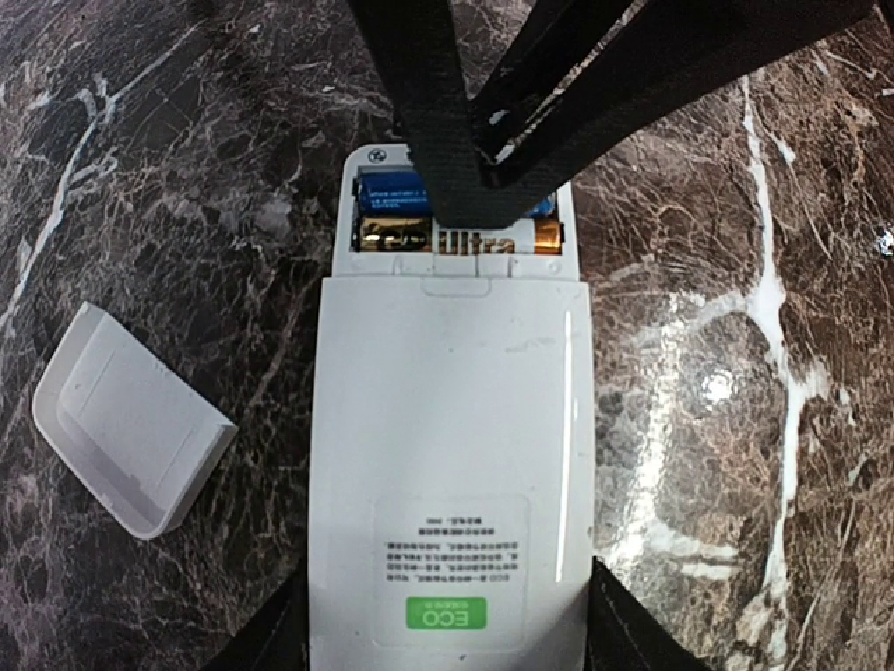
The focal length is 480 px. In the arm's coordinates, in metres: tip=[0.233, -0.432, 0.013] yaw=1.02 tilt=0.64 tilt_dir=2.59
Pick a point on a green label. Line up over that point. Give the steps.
Green label: at (439, 614)
Going straight down, the gripper lands at: (446, 591)
Offset right in the image ≈ -0.001 m
Offset up in the image ≈ -0.001 m
Image right, in the arm's axes = (cos(yaw), sin(yaw)) = (cos(1.02), sin(1.02)) = (0.523, 0.852)
Image up, in the arm's axes = (-sin(yaw), cos(yaw)) = (-0.852, 0.523)
Move = offset right × image right + offset up × image up = -0.001 × (0.523, 0.852) + (-0.001) × (-0.852, 0.523) = (0.000, -0.001) m
Target = tip + move = (0.233, -0.432) + (0.000, -0.001) = (0.233, -0.433) m
Distance to move = √(0.000² + (-0.001)²) = 0.001 m
Already lined up (within 0.02 m)? 0.001 < 0.02, so yes
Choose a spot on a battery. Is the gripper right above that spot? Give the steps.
Battery: at (380, 234)
Going straight down, the gripper lands at: (446, 591)
Offset right in the image ≈ -0.012 m
Offset up in the image ≈ 0.075 m
Image right, in the arm's axes = (cos(yaw), sin(yaw)) = (cos(1.02), sin(1.02)) = (0.523, 0.852)
Image up, in the arm's axes = (-sin(yaw), cos(yaw)) = (-0.852, 0.523)
Move = offset right × image right + offset up × image up = -0.012 × (0.523, 0.852) + 0.075 × (-0.852, 0.523) = (-0.070, 0.029) m
Target = tip + move = (0.233, -0.432) + (-0.070, 0.029) = (0.163, -0.403) m
Distance to move = √((-0.070)² + 0.029²) = 0.076 m
Lined up (within 0.02 m)? 0.076 ≥ 0.02, so no
